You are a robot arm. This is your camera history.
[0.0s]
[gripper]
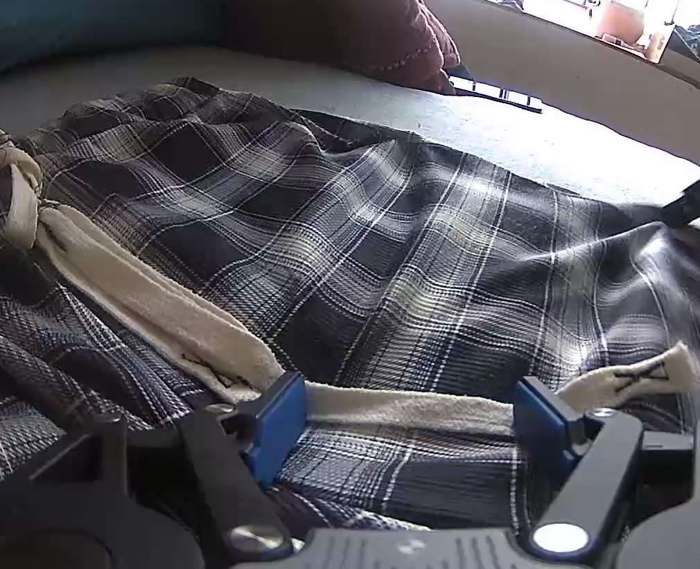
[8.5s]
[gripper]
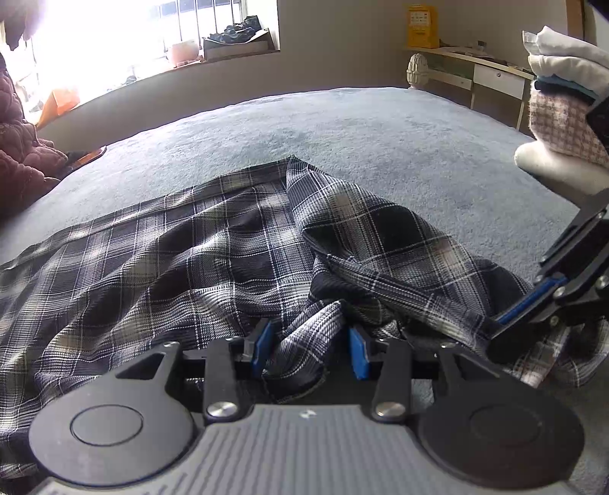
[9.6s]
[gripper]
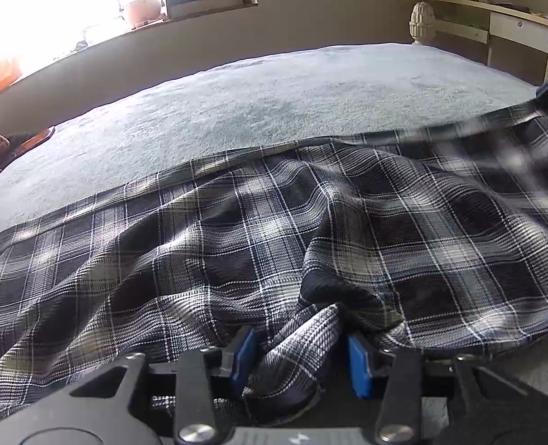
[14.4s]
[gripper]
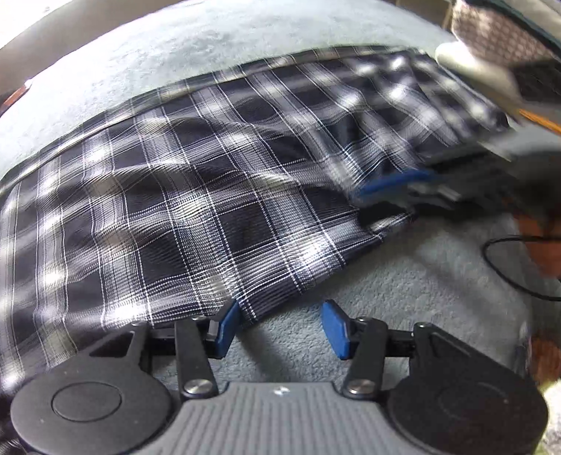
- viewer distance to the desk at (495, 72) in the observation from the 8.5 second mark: 754mm
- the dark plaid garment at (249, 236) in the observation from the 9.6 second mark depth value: 195mm
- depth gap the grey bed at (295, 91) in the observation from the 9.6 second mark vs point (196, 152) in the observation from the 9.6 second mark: 116mm
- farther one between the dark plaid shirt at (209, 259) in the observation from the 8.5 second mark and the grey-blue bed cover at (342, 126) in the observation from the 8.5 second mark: the grey-blue bed cover
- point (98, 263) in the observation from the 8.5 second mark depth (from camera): 204mm
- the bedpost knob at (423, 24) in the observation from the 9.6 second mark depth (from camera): 867mm
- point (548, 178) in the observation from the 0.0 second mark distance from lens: 401mm
